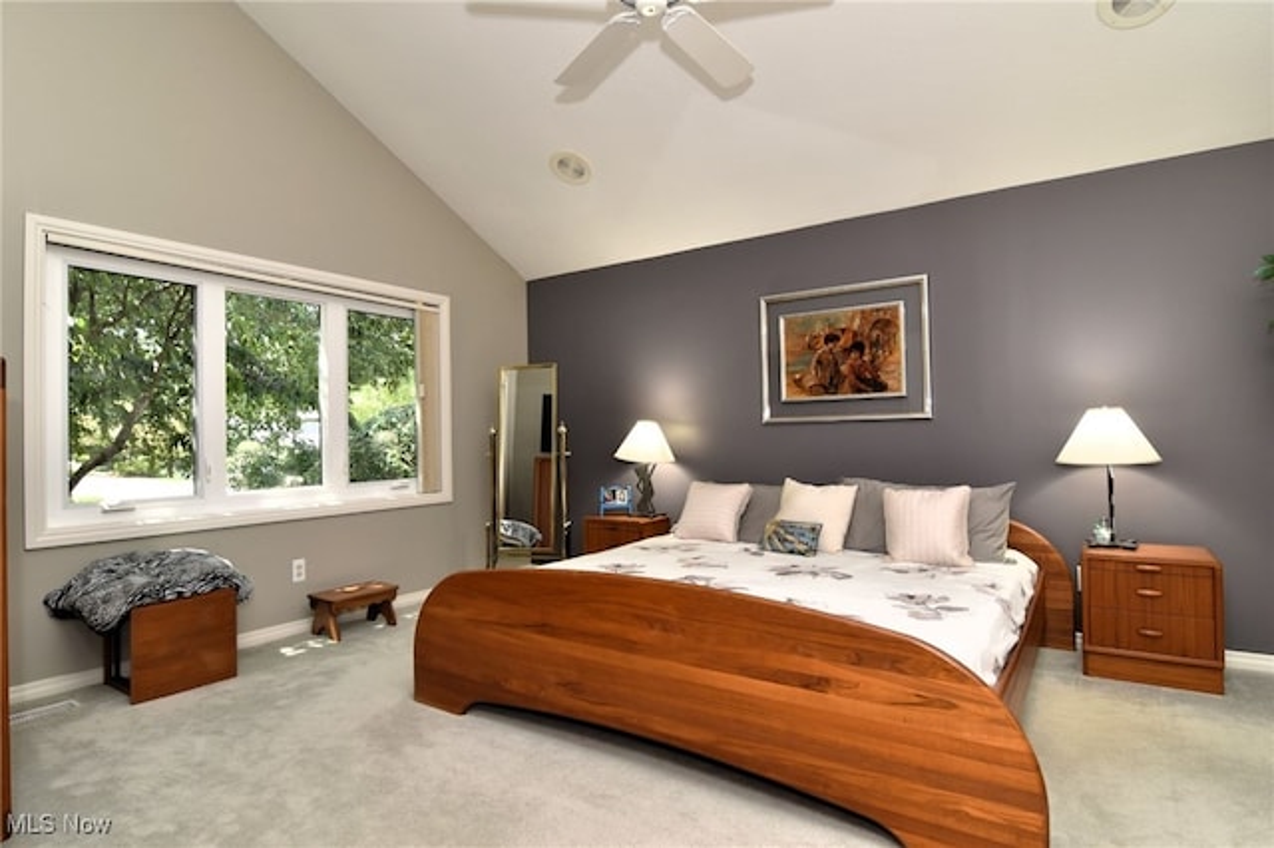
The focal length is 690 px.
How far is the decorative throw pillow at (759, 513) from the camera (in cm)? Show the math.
Edge pixels: (768, 484), (750, 543)
Real size ≈ 34.4 cm
Size in pixels = sqrt((768 - 750)^2 + (543 - 484)^2) = 62 px
Depth = focal length * real size / size in pixels = 690 * 34.4 / 62 = 382.8 cm
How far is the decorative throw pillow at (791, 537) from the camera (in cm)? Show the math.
Edge pixels: (763, 534), (819, 540)
Real size ≈ 27.3 cm
Size in pixels = sqrt((819 - 763)^2 + (540 - 534)^2) = 56 px
Depth = focal length * real size / size in pixels = 690 * 27.3 / 56 = 336.4 cm
